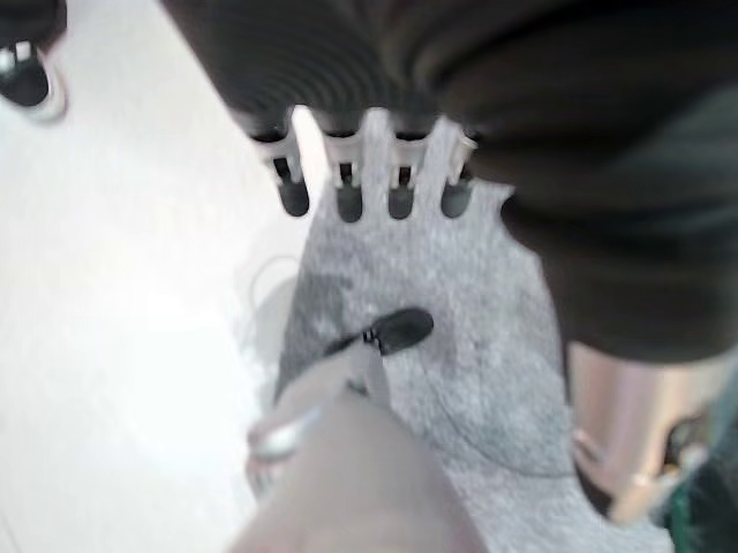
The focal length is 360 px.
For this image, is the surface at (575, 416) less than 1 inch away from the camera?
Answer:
no
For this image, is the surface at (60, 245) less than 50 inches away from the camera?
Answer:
yes
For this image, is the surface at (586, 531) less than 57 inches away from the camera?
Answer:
yes
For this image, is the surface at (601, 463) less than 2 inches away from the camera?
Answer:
no
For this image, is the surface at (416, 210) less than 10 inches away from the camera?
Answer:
no
